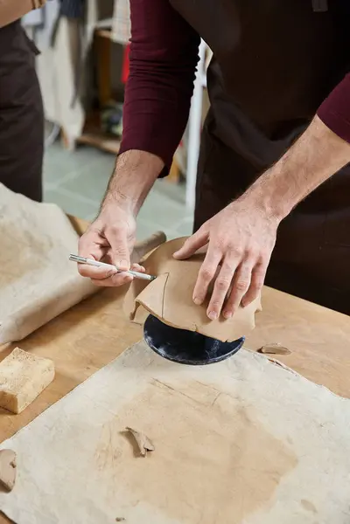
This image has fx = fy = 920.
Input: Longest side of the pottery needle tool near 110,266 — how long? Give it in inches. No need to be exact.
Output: 5
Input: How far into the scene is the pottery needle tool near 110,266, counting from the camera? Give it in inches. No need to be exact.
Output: 53
